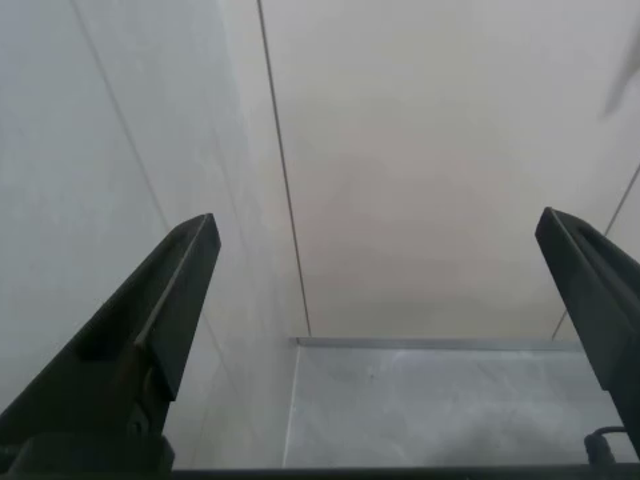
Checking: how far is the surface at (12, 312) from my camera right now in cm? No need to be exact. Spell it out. Fifteen centimetres
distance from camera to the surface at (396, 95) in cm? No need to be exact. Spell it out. Forty centimetres
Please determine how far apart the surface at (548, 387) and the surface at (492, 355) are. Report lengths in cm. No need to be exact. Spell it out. Eleven centimetres
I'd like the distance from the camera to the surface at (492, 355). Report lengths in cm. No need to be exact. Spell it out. Eighty centimetres
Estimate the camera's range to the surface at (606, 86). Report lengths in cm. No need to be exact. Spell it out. Thirty-eight centimetres
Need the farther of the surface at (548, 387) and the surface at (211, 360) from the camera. The surface at (548, 387)
